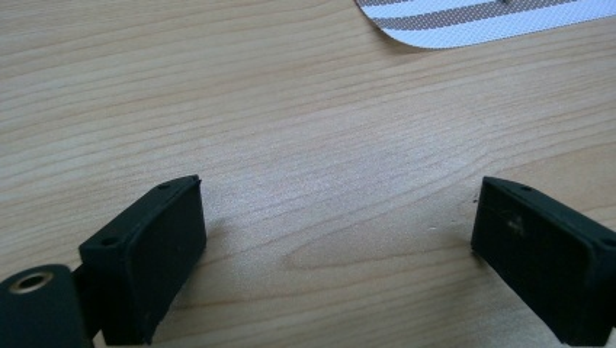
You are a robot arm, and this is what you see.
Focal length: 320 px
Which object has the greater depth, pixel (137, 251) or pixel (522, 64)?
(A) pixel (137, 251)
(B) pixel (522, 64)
(B) pixel (522, 64)
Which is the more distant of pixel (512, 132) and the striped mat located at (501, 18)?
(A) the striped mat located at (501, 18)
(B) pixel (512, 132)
(A) the striped mat located at (501, 18)
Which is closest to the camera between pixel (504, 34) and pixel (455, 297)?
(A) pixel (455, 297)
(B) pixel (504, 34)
(A) pixel (455, 297)
